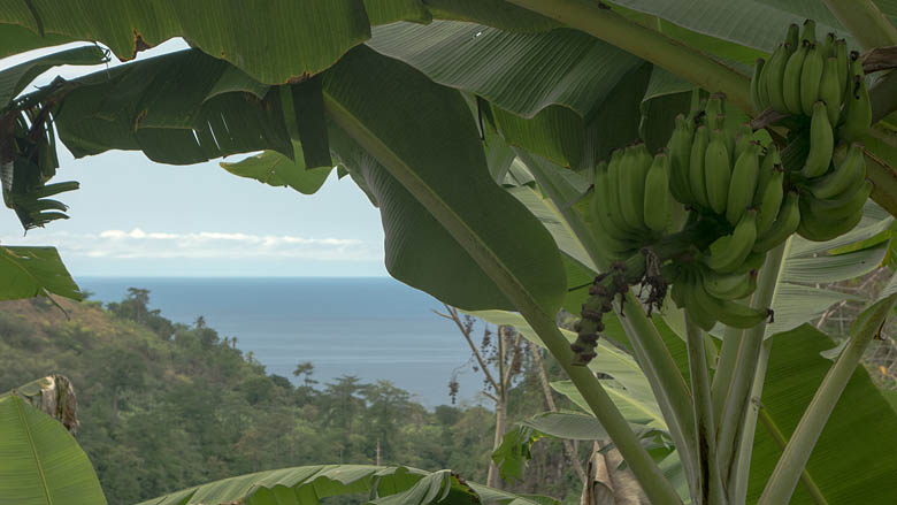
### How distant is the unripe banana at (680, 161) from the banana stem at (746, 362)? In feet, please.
~2.1 feet

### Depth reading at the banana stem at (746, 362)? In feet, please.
~6.0 feet

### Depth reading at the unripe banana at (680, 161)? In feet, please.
~4.5 feet

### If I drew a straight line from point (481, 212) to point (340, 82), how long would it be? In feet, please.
~1.4 feet

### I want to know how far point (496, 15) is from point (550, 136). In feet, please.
~1.1 feet

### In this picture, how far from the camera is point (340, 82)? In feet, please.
~6.5 feet

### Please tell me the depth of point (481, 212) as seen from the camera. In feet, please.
~6.3 feet

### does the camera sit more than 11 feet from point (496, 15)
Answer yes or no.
no

